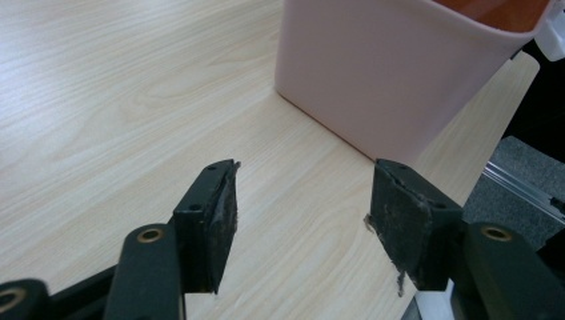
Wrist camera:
1. What's the straight distance from the surface at x=445, y=84 over to the surface at x=185, y=186? Reply in plain English.
Just about 0.182 m.
2. Tell me the distance from the viewpoint to the surface at x=152, y=24. Reply in plain English.
The camera is 0.315 m from the surface at x=152, y=24.
3. The surface at x=171, y=19 is how far from the camera? Reply in plain English.
Roughly 0.326 m.
4. The surface at x=443, y=112 — depth? Reply in plain English.
It's 0.186 m away.
5. At what distance from the camera does the surface at x=445, y=84 appear? Reply in plain English.
Approximately 0.171 m.
6. I want to know how far the surface at x=93, y=36 is from the camera. Reply in plain English.
It's about 0.288 m away.
7. The surface at x=349, y=71 — depth? Reply in plain English.
I'd estimate 0.208 m.
